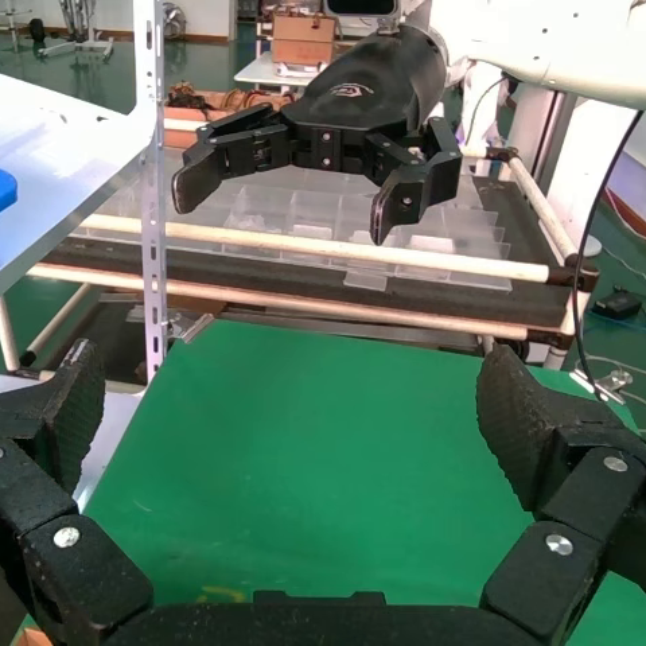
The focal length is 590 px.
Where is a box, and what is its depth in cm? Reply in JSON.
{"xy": [302, 32], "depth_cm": 326.5}
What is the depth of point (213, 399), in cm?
69.4
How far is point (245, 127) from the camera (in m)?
0.335
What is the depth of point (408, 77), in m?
0.357
